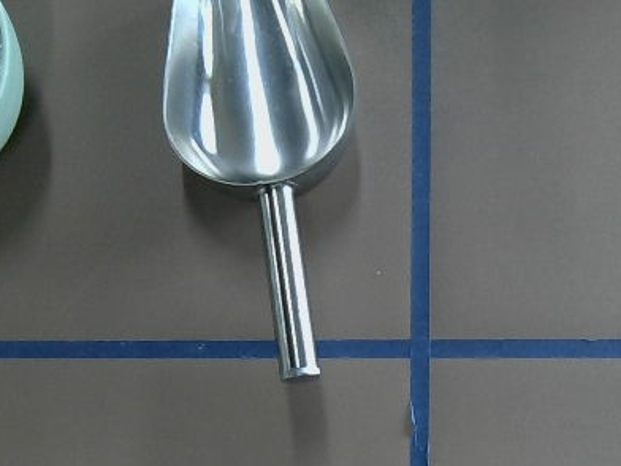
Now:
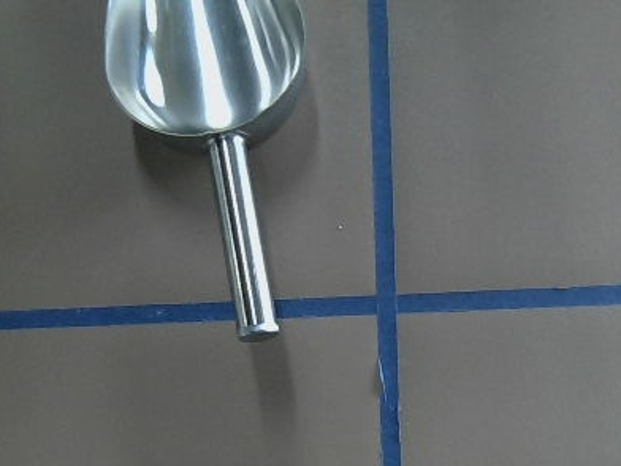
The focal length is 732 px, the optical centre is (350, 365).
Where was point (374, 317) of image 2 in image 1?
[408, 361]
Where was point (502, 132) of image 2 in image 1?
[538, 188]
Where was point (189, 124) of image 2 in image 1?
[240, 172]
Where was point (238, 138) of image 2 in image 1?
[287, 188]
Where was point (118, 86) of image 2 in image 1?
[173, 133]
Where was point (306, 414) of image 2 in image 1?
[338, 452]
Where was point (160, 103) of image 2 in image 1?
[213, 150]
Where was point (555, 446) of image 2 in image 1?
out of view
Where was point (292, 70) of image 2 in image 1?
[340, 125]
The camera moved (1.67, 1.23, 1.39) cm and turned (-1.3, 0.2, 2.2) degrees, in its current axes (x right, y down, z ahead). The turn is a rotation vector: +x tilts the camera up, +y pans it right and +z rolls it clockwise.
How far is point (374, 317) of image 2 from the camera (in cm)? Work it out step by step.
Same point in image 1: (408, 361)
Lens distortion: small
Corrected for the turn = (408, 361) rotated by (1.3, -0.2, -2.2) degrees = (405, 342)
Parallax in x = 405 - 374 = 31 px
Pixels from centre = 405 - 350 = 55 px
Depth = (focal length * move right - pixels from centre * move ahead) / parallax = (732 * 1.67 - 55 * 1.39) / 31 = (1222.44 - 76.45) / 31 = 1145.99 / 31 = 37.0 cm
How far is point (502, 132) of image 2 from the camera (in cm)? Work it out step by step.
Same point in image 1: (538, 188)
Lens distortion: small
Corrected for the turn = (538, 188) rotated by (1.3, -0.2, -2.2) degrees = (529, 163)
Parallax in y = 163 - 132 = 31 px
Pixels from centre = 163 - 365 = -202 px
Depth = (focal length * move down - pixels from centre * move ahead) / parallax = (732 * 1.23 - (-202) * 1.39) / 31 = (900.36 - (-280.78)) / 31 = 1181.14 / 31 = 38.1 cm
